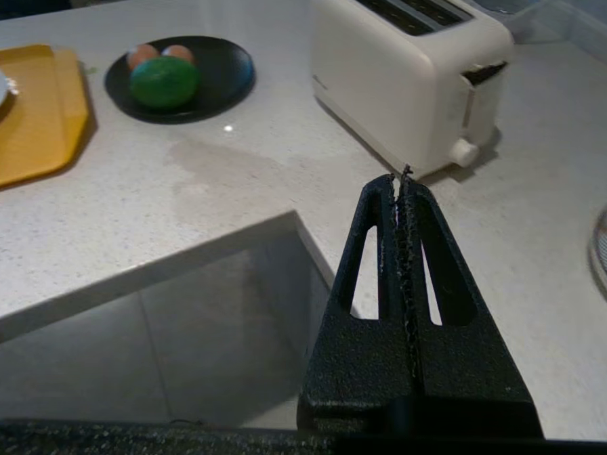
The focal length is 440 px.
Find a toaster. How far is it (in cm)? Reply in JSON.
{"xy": [405, 69], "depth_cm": 40.7}
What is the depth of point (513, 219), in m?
0.470
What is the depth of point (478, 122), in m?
0.460
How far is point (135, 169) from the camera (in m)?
0.496
